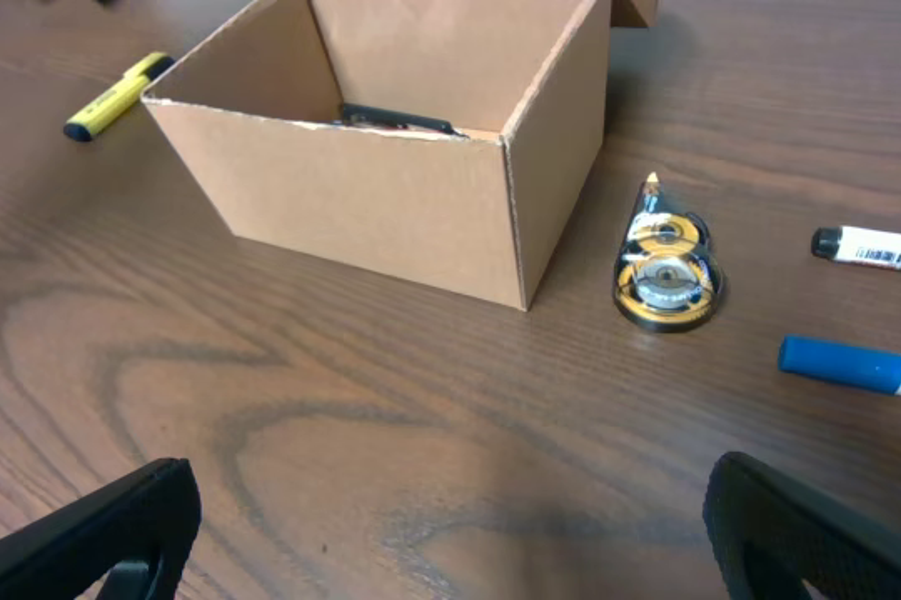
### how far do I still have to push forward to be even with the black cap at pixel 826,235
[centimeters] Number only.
16.1

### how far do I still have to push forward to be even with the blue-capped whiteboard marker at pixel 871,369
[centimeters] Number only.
10.1

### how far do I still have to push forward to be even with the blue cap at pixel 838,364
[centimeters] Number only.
10.5

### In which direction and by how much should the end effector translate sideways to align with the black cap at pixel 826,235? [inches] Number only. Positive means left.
-6.7

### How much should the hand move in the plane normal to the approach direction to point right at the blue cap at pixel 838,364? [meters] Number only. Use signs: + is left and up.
(-0.150, -0.037)

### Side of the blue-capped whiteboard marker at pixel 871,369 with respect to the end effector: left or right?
right

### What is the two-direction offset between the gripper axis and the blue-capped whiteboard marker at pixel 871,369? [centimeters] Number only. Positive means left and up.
(-15.9, -3.7)

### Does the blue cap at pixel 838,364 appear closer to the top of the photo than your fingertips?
yes

